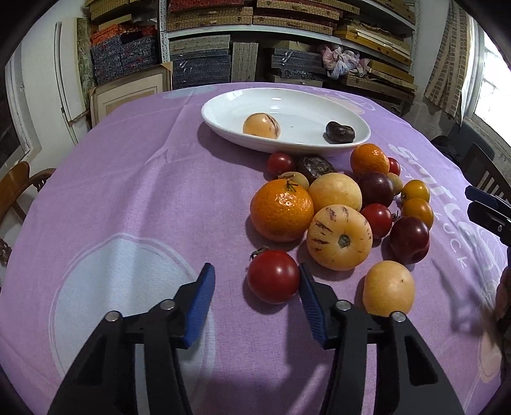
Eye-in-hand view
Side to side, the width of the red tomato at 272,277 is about 3.1 cm.
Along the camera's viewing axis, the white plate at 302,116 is 31.8 cm out.
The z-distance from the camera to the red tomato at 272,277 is 10.3 cm.
